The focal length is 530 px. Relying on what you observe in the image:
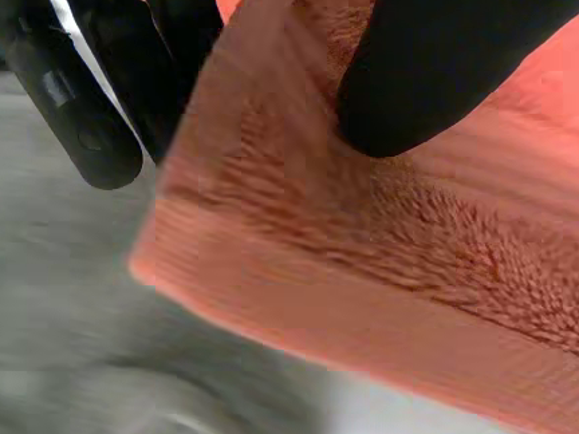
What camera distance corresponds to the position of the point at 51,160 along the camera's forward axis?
0.226 metres

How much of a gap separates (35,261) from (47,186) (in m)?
0.033

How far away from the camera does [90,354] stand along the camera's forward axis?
0.214m

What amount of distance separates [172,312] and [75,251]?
50 millimetres

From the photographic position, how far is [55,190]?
223 mm

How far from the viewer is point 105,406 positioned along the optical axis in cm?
20.8

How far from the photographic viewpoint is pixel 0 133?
22.6 cm

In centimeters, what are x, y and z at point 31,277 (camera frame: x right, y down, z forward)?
(-11.0, 2.6, 21.6)

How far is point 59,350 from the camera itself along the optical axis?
8.39 inches

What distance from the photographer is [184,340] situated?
217 mm

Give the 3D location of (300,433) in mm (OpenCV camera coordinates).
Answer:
(4, 84, 211)

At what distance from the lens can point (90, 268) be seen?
22.0 cm

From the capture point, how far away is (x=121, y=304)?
0.218 meters

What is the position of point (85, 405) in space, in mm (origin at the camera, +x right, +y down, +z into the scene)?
(-82, 75, 208)
